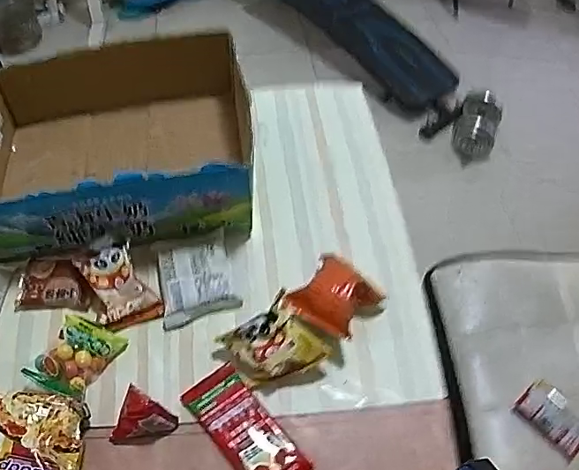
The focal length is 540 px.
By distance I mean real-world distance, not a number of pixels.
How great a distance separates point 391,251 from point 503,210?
1.168m

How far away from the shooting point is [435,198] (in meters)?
1.644

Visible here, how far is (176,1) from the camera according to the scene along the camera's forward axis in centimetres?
226.7

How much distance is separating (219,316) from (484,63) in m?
1.935

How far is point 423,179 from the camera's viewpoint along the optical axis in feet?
5.537

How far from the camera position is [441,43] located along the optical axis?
2.139 meters

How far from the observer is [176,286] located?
0.571 m

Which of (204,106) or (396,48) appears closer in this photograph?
(204,106)

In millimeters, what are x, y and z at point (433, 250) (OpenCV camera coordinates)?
(415, 38, 1527)

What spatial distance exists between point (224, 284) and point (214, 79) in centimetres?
32.1

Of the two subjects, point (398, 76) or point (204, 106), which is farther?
point (398, 76)

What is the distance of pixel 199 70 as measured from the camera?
728 millimetres

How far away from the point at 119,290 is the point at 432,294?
1.946 ft

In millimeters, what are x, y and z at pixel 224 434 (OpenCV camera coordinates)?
(-60, 189, 491)

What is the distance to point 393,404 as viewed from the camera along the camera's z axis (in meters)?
0.519

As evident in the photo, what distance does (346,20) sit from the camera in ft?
6.170

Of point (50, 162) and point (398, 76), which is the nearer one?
point (50, 162)
